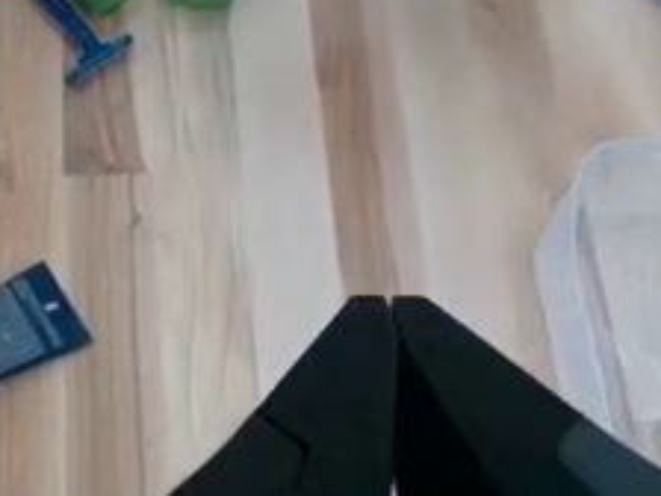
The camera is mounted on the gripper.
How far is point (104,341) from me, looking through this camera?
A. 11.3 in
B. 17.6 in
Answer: B
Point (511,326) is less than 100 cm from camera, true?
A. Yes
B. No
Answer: A
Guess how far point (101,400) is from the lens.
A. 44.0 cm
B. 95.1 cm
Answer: A
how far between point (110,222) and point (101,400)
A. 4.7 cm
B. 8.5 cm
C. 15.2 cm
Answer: B
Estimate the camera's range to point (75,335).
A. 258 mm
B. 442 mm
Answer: B
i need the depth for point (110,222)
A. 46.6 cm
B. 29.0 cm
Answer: A
